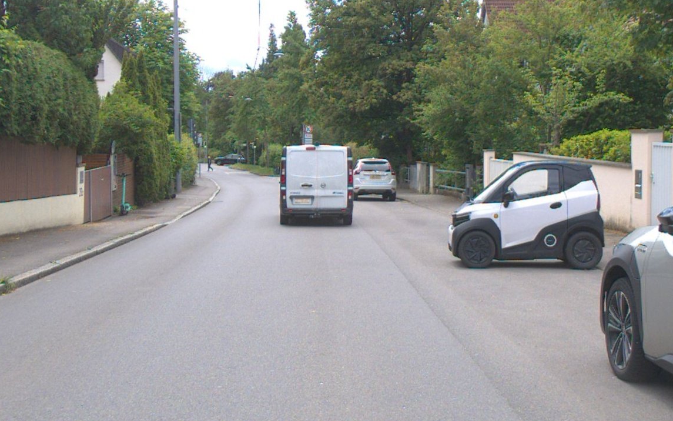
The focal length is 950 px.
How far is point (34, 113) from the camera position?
662 inches

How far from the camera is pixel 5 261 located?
47.3 feet

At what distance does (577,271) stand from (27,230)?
1087cm

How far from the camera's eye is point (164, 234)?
2193 centimetres

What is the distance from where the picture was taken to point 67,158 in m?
21.9

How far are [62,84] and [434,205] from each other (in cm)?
1737

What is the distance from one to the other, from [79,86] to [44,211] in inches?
104

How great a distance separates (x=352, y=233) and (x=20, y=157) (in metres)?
7.17

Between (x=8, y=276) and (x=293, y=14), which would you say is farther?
(x=293, y=14)

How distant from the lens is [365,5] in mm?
48295

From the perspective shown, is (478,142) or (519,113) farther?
(478,142)

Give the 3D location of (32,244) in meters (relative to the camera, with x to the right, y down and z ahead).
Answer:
(-5.52, 0.59, 17.21)

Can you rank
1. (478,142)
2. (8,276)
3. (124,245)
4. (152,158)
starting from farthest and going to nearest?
1. (478,142)
2. (152,158)
3. (124,245)
4. (8,276)

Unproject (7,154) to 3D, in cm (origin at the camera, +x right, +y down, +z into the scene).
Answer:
(-613, -99, 1757)

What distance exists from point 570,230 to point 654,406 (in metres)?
8.18

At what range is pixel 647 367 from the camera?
6.79 m

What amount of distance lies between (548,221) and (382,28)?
36658 mm

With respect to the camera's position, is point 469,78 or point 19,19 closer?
point 19,19

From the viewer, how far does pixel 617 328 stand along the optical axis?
729 centimetres

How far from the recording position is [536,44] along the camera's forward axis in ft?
111

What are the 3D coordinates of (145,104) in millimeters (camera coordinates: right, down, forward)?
(-5861, -3076, 28903)

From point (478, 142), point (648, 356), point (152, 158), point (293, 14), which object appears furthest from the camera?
point (293, 14)

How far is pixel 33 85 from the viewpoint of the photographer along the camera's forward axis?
652 inches
